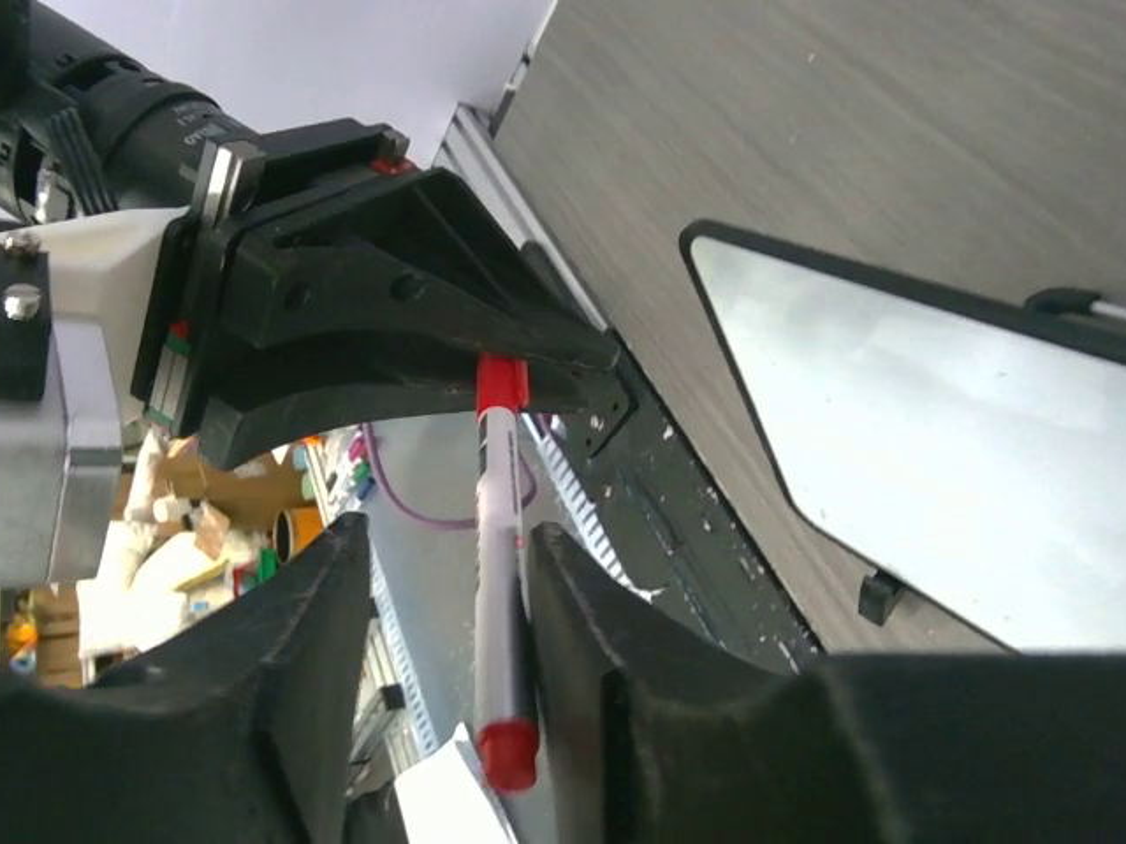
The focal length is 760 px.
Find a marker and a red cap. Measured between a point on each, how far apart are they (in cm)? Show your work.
Marker: pixel (502, 672), depth ≈ 11.8 cm
Red cap: pixel (512, 737), depth ≈ 10.9 cm
Difference in the image plane ≈ 0.7 cm
Depth difference = 11.8 - 10.9 = 0.9 cm
Total distance = √(difference in the image plane² + depth difference²) = √(0.7² + 0.9²) = 1.1 cm
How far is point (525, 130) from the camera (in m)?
0.689
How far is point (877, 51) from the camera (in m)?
0.406
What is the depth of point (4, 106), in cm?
18.8
